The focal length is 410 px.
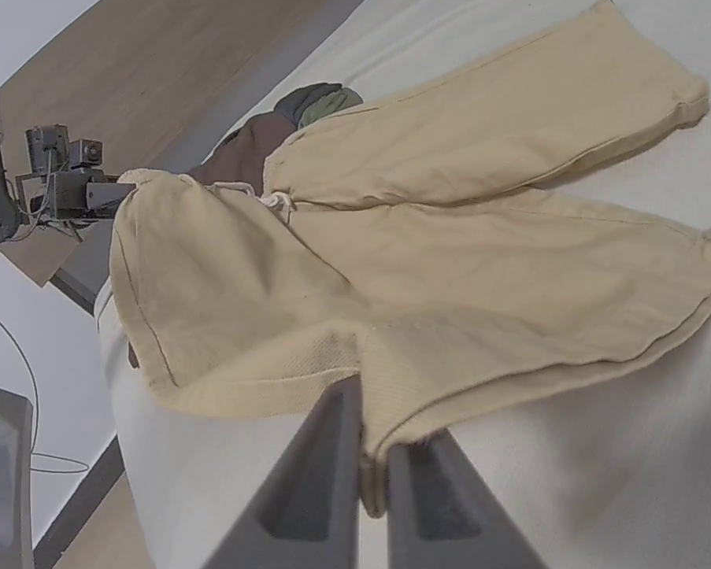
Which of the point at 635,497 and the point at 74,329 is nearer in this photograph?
the point at 635,497

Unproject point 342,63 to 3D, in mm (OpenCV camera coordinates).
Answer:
(-30, -448, 755)

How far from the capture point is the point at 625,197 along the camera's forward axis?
22.4 centimetres

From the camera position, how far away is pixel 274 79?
106.4cm

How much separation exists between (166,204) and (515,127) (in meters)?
0.306

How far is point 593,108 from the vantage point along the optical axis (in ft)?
0.771

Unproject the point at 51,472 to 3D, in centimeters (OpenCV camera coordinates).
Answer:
(-86.0, 59.5, 102.6)

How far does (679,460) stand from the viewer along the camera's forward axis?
0.148 meters

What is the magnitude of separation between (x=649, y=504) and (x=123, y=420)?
1.697 feet

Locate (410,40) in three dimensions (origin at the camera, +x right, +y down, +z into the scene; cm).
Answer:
(9.3, -40.0, 59.4)

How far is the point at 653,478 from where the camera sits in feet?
0.498

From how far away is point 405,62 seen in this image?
1.840 ft

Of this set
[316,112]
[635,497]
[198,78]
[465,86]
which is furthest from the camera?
[198,78]

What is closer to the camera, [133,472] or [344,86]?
[133,472]

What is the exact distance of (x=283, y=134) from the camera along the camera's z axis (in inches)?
23.16

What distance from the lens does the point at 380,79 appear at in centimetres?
57.7

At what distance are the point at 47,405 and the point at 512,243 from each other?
1250 millimetres

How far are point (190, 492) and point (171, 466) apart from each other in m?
0.047

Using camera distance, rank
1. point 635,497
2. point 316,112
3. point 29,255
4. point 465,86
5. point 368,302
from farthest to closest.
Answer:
point 29,255 → point 316,112 → point 465,86 → point 368,302 → point 635,497

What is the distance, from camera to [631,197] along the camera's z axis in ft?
0.728

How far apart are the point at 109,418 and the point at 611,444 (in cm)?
126.0

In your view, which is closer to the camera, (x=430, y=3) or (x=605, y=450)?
(x=605, y=450)

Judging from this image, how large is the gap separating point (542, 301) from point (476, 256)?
0.216 ft
